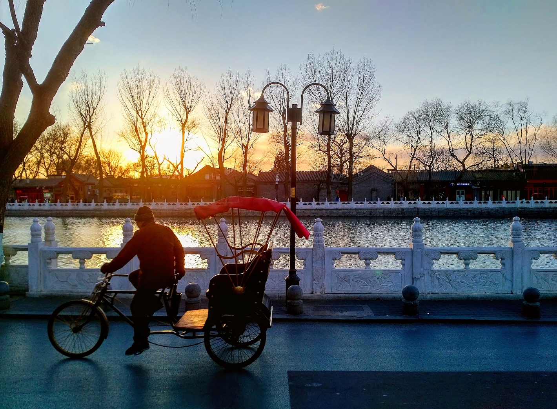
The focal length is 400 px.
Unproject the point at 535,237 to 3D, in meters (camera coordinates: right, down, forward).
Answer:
(13.96, 1.79, 21.98)

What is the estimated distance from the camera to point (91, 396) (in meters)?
3.64

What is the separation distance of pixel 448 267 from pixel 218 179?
45194 millimetres

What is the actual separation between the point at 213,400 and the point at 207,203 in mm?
37654

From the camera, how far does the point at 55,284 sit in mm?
7445

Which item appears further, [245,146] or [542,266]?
[245,146]

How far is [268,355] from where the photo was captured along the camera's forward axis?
185 inches

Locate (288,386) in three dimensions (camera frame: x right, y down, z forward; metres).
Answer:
(0.09, 1.73, 3.85)

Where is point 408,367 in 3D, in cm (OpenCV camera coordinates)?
(140, 175, 434)

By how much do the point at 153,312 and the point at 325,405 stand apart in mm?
2066

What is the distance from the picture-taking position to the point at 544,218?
35.8 metres

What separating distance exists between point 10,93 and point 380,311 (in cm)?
755

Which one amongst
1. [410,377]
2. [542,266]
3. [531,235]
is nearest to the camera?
[410,377]

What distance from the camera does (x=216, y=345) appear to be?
447cm

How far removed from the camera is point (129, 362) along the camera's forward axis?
4.43m

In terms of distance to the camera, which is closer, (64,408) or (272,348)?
(64,408)

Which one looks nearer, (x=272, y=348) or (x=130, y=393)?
(x=130, y=393)

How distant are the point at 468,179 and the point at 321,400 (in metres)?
53.2

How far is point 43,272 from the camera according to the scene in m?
7.45

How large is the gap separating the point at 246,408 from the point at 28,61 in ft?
21.6

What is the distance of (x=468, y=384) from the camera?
3906 millimetres

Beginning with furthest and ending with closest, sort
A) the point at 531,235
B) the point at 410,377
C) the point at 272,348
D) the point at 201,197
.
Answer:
1. the point at 201,197
2. the point at 531,235
3. the point at 272,348
4. the point at 410,377

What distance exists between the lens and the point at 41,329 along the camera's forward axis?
567cm
